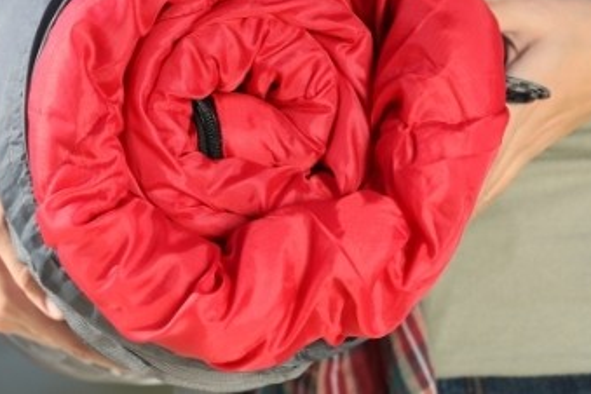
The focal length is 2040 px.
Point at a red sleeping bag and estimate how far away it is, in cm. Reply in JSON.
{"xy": [288, 119], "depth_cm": 93.0}
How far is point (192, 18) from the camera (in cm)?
91.4
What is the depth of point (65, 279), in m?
0.897
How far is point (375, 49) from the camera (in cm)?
95.6
